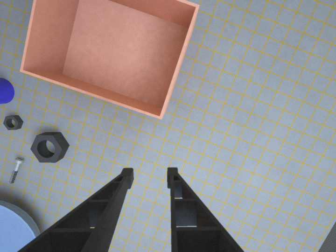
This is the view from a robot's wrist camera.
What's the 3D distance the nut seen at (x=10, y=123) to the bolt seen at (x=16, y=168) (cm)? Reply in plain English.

About 6.5 centimeters, straight-line.

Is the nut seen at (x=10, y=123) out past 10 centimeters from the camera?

Yes

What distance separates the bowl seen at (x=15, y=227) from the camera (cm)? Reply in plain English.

It's roughly 32.9 centimeters from the lens.

